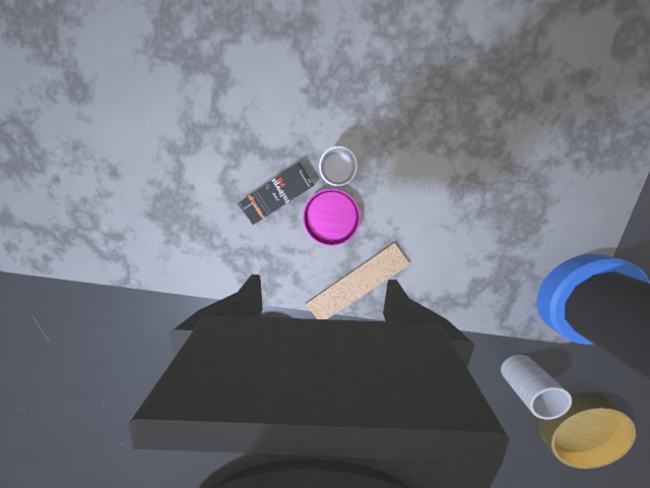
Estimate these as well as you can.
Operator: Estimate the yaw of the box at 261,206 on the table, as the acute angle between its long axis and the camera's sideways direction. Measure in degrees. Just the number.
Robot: 32
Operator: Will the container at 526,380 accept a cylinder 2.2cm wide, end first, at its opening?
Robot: yep
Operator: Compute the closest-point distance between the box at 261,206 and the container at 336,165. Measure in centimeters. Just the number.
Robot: 1.3
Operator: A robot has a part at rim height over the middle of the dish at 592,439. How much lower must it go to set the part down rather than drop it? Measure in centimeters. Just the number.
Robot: 1.5
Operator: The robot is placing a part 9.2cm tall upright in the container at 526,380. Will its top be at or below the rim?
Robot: nope
